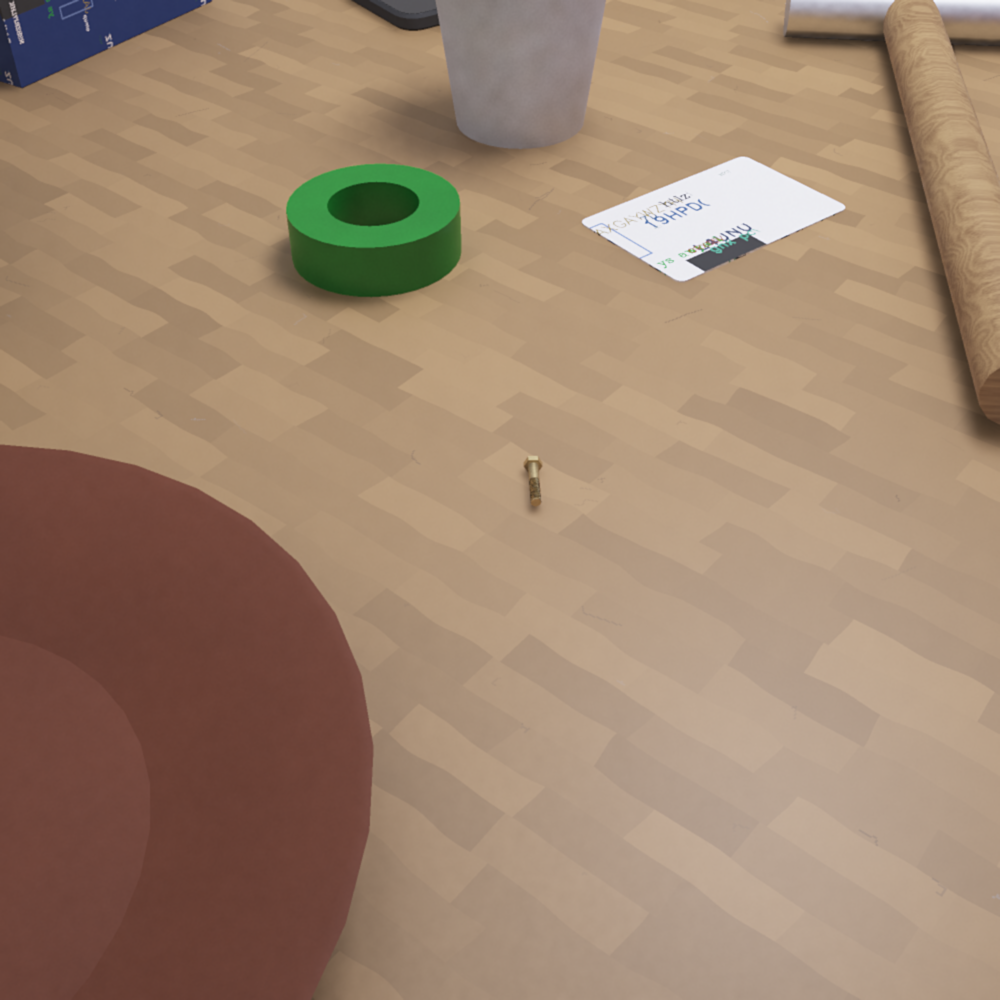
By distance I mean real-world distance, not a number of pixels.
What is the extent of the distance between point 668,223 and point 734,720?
23.0cm

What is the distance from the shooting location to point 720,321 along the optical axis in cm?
41.4

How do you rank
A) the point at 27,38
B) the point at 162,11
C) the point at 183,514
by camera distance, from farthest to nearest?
the point at 162,11 → the point at 27,38 → the point at 183,514

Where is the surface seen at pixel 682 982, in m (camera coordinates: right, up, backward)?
(0.035, -0.093, -0.242)

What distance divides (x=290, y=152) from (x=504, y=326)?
0.504 feet

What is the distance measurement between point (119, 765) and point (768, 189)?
0.328 metres

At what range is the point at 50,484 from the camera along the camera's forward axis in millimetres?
323

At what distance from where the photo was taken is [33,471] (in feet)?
1.067

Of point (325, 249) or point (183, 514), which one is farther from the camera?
point (325, 249)

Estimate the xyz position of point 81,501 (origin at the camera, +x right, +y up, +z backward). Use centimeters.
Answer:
(-10.6, 0.0, -32.0)

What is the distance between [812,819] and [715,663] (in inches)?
1.84

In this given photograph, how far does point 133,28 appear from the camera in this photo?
1.960 feet

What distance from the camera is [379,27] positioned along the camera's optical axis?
0.608 meters

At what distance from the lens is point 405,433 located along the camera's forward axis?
37.0 cm

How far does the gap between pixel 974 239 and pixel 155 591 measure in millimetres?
278

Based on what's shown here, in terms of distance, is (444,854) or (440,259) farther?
(440,259)

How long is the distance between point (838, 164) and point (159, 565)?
1.065ft

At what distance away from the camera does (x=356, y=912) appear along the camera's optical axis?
9.98 inches

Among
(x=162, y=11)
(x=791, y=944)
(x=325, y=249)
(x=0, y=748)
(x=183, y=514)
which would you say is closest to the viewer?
(x=791, y=944)

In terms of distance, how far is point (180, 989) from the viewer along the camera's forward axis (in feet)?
0.750

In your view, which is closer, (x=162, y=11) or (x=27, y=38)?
(x=27, y=38)

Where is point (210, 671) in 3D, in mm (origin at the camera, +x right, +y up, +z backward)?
(-66, -39, -287)

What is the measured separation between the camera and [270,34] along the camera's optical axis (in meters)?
0.603
